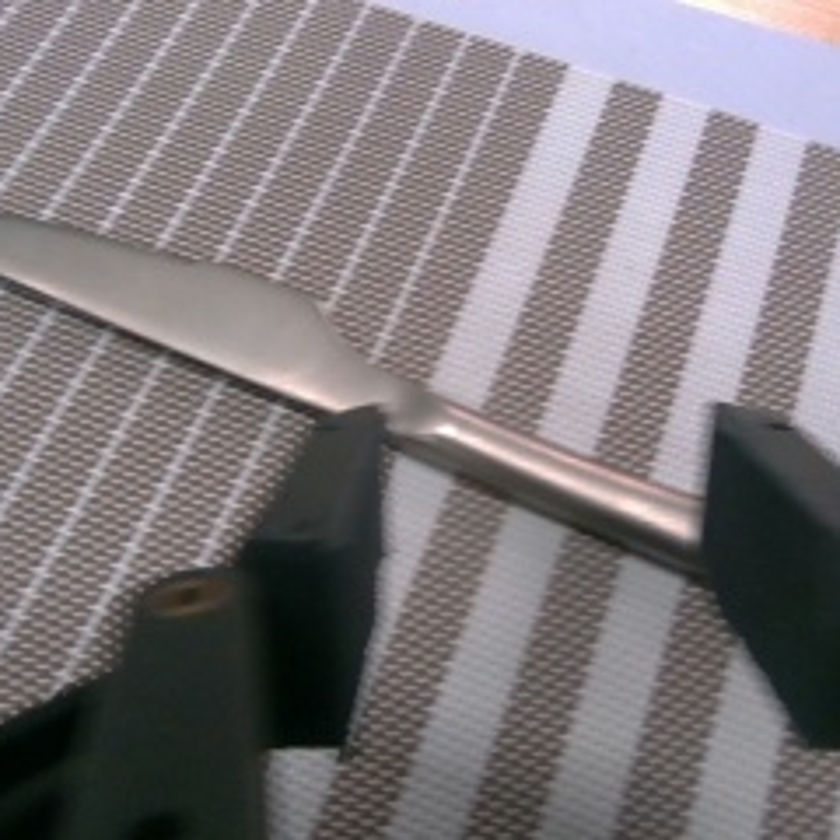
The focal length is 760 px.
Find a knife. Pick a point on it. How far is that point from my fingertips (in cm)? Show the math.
Where the fingertips would meet: pixel (535, 463), depth ≈ 11.2 cm
Knife: pixel (201, 306), depth ≈ 14.7 cm
Ahead = object depth − fingertip depth = 14.7 − 11.2 = 3.5 cm
Right of the fingertips ≈ -6.2 cm
Down from the fingertips ≈ -2.8 cm
Distance = √(ahead² + right² + down²) = √(3.5² + (-6.2)² + (-2.8)²) = 7.7 cm
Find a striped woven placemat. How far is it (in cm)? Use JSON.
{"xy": [593, 253], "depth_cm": 15.8}
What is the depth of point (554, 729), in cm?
12.7
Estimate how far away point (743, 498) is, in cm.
8.7
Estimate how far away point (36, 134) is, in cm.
16.3
